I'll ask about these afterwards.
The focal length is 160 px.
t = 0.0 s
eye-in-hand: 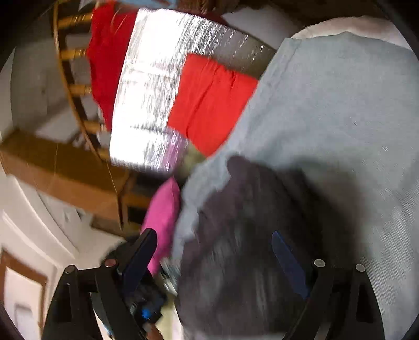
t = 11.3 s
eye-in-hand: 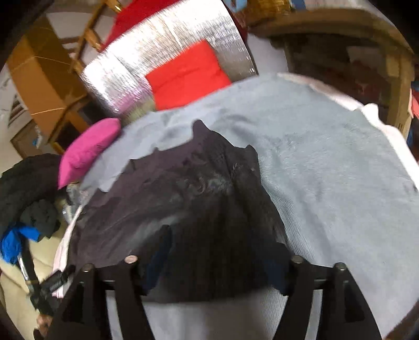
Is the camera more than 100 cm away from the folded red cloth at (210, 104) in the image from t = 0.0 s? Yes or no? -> No.
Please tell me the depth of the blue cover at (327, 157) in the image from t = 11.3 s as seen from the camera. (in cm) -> Around 20.0 cm.
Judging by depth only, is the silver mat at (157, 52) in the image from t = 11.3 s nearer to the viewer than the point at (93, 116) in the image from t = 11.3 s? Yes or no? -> Yes.
